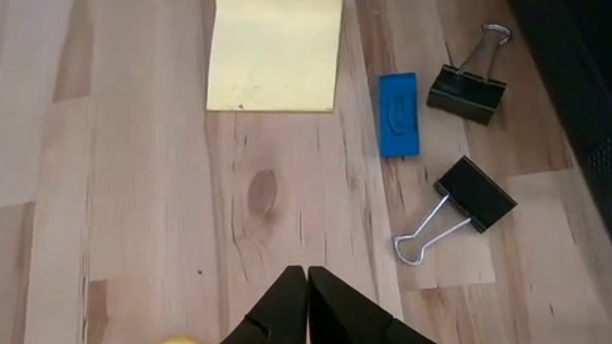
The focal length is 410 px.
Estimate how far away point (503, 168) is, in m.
0.199
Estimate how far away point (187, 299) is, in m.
0.224
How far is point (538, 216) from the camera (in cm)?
18.9
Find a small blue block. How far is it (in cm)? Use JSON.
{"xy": [399, 145], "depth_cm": 20.9}
